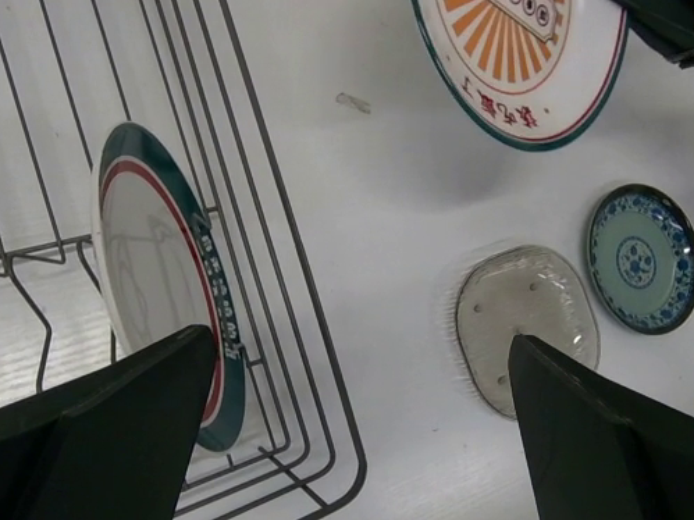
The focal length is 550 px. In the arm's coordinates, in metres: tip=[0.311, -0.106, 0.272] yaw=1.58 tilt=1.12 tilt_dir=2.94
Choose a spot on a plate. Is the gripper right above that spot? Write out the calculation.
Plate: pixel (525, 39)
Going straight down, the gripper lands at: (238, 367)
Offset right in the image ≈ 0.138 m
Offset up in the image ≈ 0.192 m
Image right, in the arm's axes = (cos(yaw), sin(yaw)) = (cos(1.58), sin(1.58)) = (-0.009, 1.000)
Image up, in the arm's axes = (-sin(yaw), cos(yaw)) = (-1.000, -0.009)
Move = offset right · image right + offset up · image up = 0.138 · (-0.009, 1.000) + 0.192 · (-1.000, -0.009) = (-0.193, 0.136) m
Target = tip + move = (0.311, -0.106) + (-0.193, 0.136) = (0.118, 0.030) m
Length of the move = √((-0.193)² + 0.136²) = 0.236 m
Lined up (within 0.02 m)? 0.236 ≥ 0.02, so no
